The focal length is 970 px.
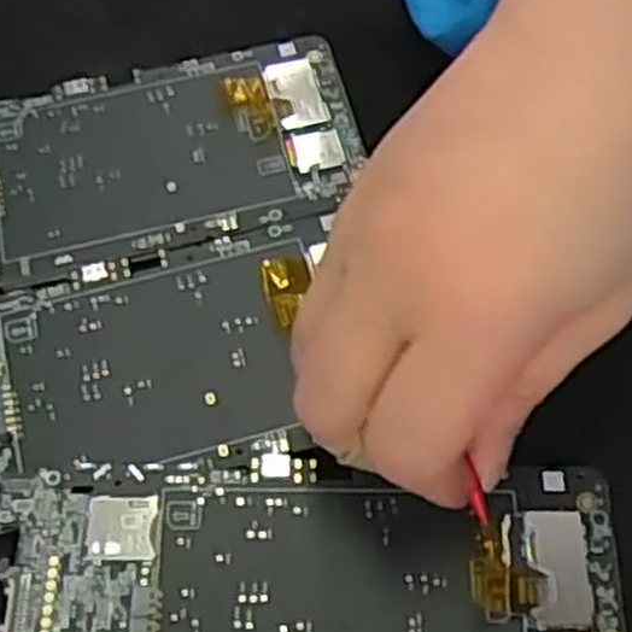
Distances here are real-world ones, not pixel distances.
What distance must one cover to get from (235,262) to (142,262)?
0.028 m

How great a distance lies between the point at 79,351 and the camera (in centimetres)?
28.0

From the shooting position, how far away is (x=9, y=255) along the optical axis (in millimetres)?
297

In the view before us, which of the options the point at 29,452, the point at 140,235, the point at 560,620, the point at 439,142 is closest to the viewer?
the point at 439,142

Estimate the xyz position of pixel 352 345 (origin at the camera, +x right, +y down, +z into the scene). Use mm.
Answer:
(8, 7, 212)

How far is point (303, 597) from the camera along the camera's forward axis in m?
0.241

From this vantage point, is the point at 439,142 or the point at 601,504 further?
the point at 601,504

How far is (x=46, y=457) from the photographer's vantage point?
10.37 inches

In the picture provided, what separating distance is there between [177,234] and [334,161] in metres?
0.054

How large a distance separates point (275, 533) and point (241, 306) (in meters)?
0.069

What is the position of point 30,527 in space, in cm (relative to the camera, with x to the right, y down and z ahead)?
(-7.3, 5.4, 24.8)

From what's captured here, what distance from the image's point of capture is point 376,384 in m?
0.210

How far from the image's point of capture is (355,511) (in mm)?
249

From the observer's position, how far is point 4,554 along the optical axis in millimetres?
246

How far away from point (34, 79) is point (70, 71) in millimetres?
13

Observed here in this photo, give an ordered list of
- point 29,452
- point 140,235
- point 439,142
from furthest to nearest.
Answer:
point 140,235 → point 29,452 → point 439,142

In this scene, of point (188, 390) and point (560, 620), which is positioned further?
point (188, 390)

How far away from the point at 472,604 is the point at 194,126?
174 millimetres

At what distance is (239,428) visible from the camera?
0.866 feet

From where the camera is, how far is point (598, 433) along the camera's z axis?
25.4cm

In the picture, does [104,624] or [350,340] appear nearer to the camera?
[350,340]

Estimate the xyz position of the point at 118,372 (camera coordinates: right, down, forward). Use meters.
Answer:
(-0.056, 0.016, 0.275)
